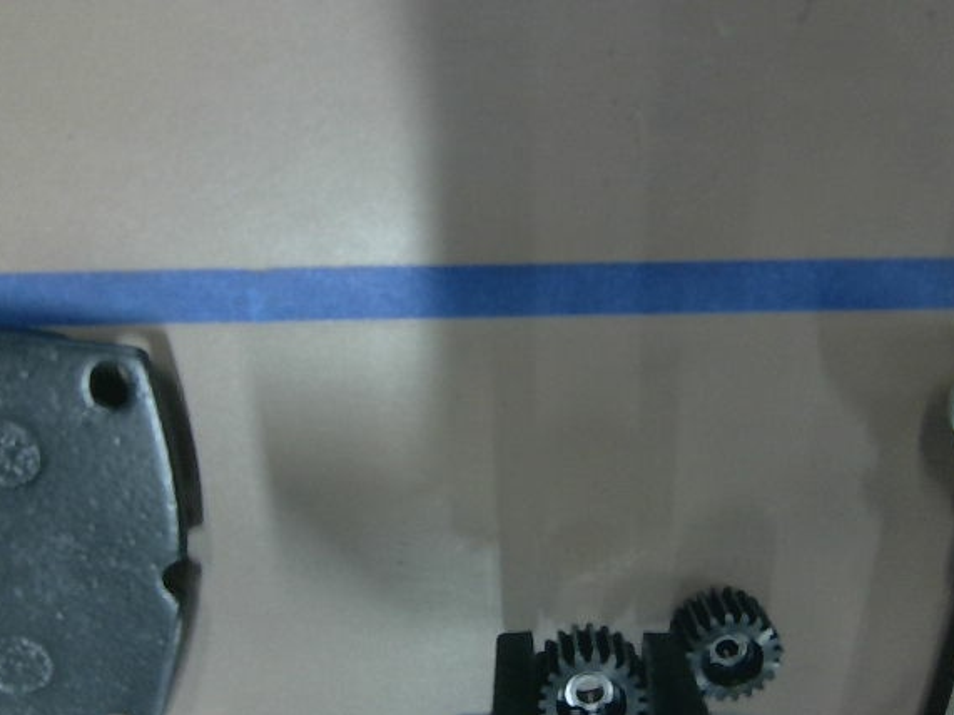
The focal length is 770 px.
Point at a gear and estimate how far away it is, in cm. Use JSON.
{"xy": [729, 638], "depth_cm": 16.3}
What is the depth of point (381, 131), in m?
0.14
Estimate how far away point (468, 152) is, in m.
0.14
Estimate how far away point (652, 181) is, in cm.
14.0
